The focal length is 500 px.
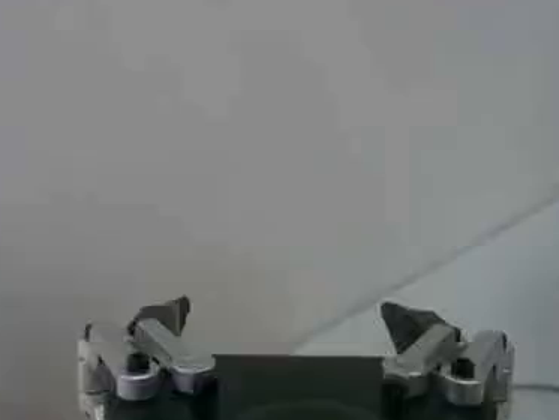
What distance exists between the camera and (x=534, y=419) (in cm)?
44.4

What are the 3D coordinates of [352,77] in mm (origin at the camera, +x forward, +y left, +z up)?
(641, -95, 173)

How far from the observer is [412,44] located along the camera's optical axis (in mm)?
622

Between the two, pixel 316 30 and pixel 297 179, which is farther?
pixel 297 179

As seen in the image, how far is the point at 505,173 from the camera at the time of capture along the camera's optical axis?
0.68 meters

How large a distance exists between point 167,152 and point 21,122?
21.1 centimetres

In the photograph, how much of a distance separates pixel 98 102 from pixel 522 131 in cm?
57.1

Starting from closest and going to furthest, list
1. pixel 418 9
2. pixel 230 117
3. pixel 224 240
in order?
1. pixel 418 9
2. pixel 230 117
3. pixel 224 240

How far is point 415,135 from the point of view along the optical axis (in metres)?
0.67

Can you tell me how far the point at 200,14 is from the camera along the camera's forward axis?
616 millimetres

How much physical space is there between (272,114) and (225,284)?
0.27 meters

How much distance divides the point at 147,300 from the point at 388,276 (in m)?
0.38

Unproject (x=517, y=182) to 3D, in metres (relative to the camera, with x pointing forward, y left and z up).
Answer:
(0.683, -0.325, 0.038)

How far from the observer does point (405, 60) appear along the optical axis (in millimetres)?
630

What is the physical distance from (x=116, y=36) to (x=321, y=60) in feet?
0.89

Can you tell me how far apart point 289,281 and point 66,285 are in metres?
0.36

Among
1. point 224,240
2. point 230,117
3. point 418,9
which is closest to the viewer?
point 418,9

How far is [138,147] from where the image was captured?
0.69 metres

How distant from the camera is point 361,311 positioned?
0.76 meters

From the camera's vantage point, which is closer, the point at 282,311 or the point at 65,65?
the point at 65,65

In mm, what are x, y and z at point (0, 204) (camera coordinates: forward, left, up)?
(730, 421, 8)

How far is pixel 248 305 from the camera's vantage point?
77.9cm

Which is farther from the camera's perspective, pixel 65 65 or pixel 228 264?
pixel 228 264
